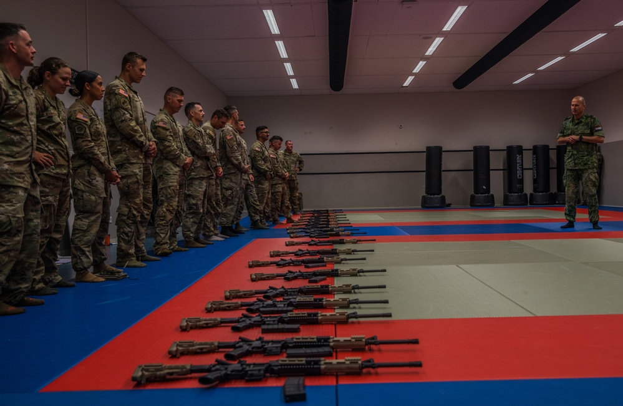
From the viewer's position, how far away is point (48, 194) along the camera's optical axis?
3.45 metres

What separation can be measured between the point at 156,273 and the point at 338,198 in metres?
12.3

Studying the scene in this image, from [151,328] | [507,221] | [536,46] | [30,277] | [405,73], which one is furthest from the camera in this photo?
[405,73]

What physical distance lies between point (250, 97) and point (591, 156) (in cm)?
1165

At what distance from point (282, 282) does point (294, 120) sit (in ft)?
42.3

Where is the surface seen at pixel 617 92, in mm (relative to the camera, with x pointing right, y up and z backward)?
(9216, 3329, -13398)

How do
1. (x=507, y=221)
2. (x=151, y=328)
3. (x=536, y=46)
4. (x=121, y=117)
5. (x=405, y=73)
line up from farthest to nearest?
(x=405, y=73) > (x=536, y=46) > (x=507, y=221) > (x=121, y=117) > (x=151, y=328)

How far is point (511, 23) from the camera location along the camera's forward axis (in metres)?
9.05

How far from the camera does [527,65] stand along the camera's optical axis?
40.4 ft

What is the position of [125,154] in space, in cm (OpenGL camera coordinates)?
(-185, 48, -440)

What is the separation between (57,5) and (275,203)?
5.87 meters

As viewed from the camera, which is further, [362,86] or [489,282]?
[362,86]

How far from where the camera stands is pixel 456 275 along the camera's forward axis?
3.70m

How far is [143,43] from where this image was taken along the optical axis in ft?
28.3

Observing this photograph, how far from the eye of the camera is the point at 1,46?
295 centimetres

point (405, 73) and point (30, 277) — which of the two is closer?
point (30, 277)

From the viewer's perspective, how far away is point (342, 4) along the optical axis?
6.79 meters

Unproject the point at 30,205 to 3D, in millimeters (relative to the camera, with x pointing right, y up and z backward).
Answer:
(-1926, -17, -3049)

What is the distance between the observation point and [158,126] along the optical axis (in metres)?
5.27

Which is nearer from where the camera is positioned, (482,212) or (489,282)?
(489,282)

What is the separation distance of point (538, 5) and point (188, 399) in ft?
29.6

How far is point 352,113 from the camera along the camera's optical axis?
16078 millimetres

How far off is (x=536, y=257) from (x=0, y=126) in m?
4.71
